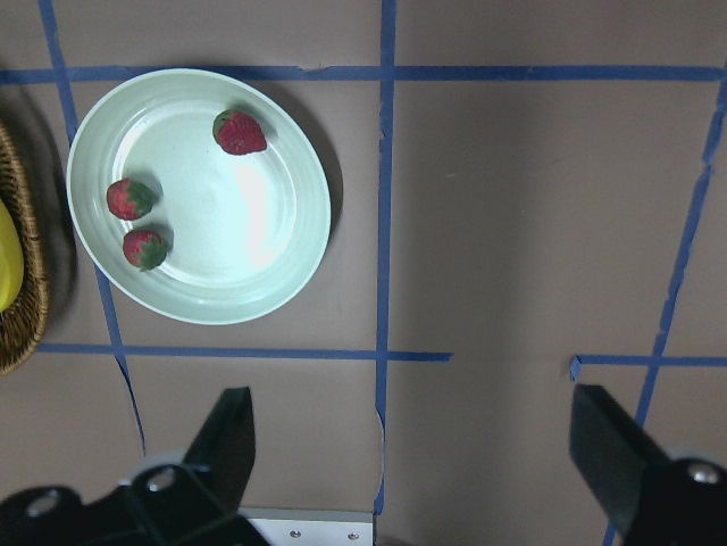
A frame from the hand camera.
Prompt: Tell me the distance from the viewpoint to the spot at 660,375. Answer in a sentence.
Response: Along the camera's viewing axis, the spot at 660,375 is 46.6 centimetres out.

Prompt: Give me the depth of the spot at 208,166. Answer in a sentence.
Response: By my estimate, the spot at 208,166 is 40.1 centimetres from the camera.

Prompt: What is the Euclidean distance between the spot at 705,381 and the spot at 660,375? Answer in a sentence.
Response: A straight line from the spot at 705,381 to the spot at 660,375 would be 4.1 centimetres long.

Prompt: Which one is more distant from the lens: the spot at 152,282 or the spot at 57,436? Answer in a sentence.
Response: Of the spot at 152,282 and the spot at 57,436, the one with the larger depth is the spot at 57,436.

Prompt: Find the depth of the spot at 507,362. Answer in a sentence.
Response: The spot at 507,362 appears at a camera distance of 46.6 centimetres.

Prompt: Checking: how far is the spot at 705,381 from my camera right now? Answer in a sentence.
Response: Measured from the camera, the spot at 705,381 is 46.6 centimetres away.

